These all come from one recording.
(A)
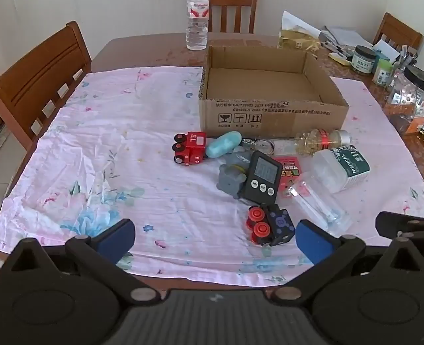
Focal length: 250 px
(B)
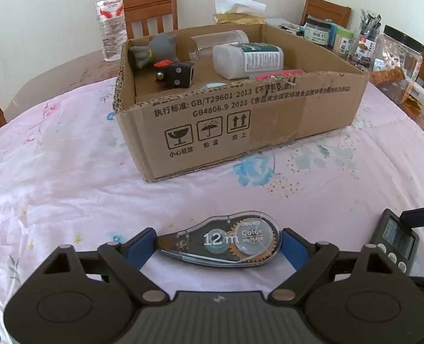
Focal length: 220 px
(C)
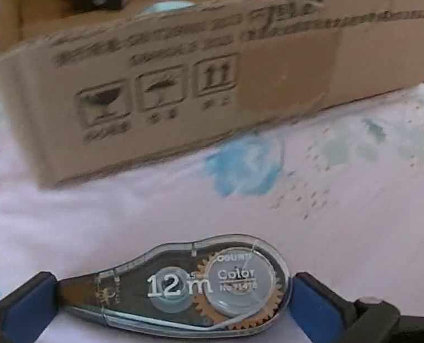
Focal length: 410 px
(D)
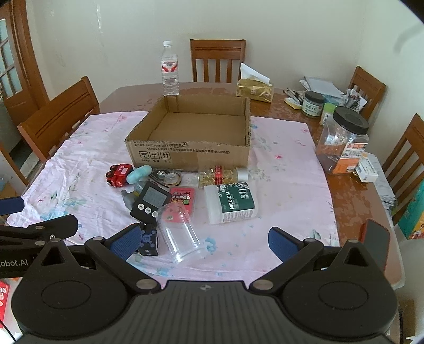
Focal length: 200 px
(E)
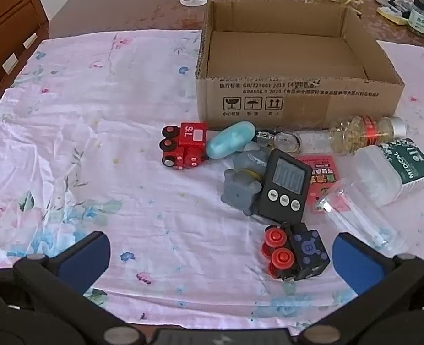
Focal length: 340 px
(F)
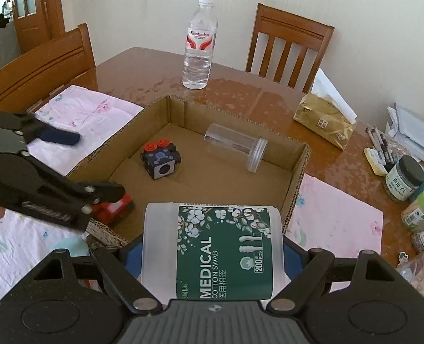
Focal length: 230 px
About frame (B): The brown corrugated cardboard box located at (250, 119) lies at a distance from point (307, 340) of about 0.157 metres.
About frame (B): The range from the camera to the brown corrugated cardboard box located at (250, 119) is 0.171 metres.
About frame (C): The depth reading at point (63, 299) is 0.134 metres.
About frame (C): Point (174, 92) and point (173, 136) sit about 0.025 metres from each other.
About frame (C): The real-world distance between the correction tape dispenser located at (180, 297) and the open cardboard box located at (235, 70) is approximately 0.094 metres.
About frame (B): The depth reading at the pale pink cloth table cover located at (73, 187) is 0.182 metres.
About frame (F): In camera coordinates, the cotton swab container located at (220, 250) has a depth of 0.112 metres.
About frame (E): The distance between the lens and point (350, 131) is 0.365 metres.
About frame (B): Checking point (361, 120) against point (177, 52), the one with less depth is point (361, 120).
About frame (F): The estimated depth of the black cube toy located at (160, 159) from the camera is 0.310 metres.
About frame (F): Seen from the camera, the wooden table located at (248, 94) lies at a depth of 0.531 metres.
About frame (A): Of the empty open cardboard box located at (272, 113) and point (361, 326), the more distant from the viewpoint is the empty open cardboard box located at (272, 113).
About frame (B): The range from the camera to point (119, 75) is 0.181 metres.
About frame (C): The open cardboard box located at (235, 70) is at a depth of 0.170 metres.
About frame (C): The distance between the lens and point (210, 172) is 0.191 metres.
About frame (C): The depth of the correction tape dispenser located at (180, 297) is 0.137 metres.
